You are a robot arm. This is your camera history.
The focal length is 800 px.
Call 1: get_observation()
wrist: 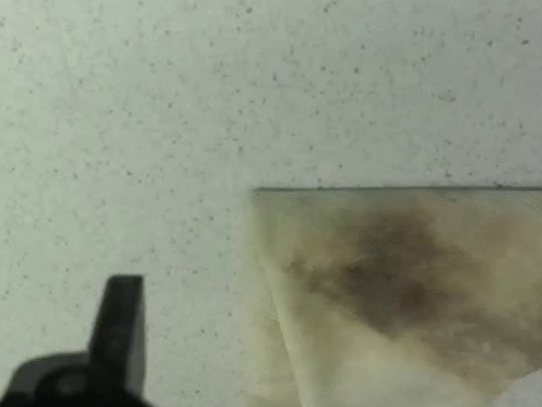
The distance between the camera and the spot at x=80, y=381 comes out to 114 mm.
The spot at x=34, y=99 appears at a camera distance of 359 mm.
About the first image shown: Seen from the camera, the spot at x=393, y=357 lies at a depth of 386 mm.
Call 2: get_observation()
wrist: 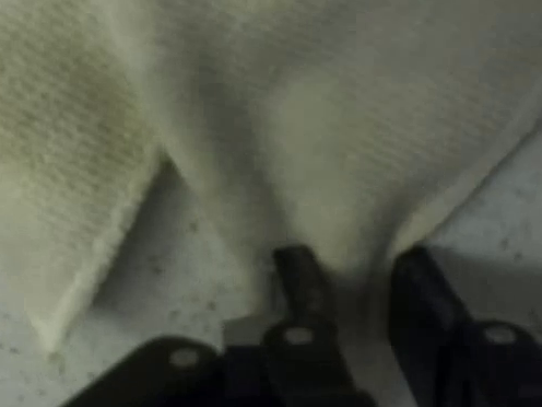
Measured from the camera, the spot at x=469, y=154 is 158 mm away.
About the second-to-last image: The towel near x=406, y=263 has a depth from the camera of 353 mm.
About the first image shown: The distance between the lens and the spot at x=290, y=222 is 360 mm.
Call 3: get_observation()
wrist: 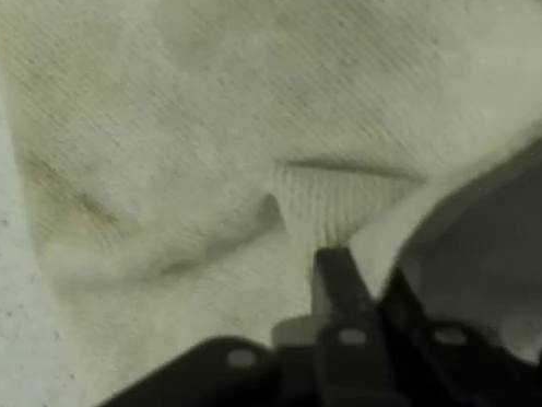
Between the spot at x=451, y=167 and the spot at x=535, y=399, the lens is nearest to the spot at x=535, y=399.
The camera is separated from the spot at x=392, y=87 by 189 mm.
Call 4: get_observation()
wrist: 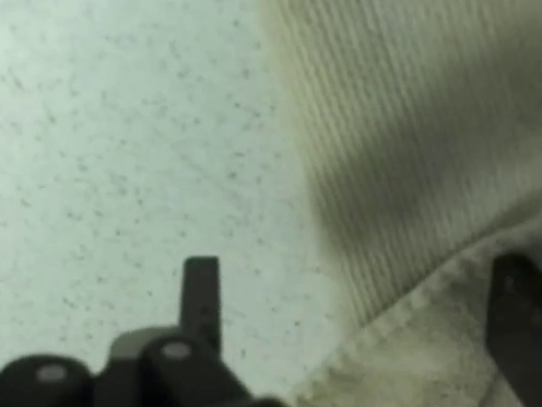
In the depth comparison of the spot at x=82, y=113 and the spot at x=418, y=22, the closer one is the spot at x=418, y=22.
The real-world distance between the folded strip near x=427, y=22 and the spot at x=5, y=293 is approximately 159 mm.
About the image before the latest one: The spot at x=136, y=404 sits 109 mm from the camera.
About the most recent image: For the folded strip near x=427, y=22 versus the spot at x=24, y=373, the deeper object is the folded strip near x=427, y=22.
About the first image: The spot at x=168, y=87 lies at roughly 351 mm from the camera.
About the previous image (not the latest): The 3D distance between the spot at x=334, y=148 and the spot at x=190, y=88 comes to 40 mm.
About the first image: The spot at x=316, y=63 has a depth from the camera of 342 mm.
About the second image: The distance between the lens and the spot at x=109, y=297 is 176 mm.
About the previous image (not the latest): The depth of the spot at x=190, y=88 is 202 mm.
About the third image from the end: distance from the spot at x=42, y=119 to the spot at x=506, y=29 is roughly 87 mm
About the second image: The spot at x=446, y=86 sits 150 mm from the camera.
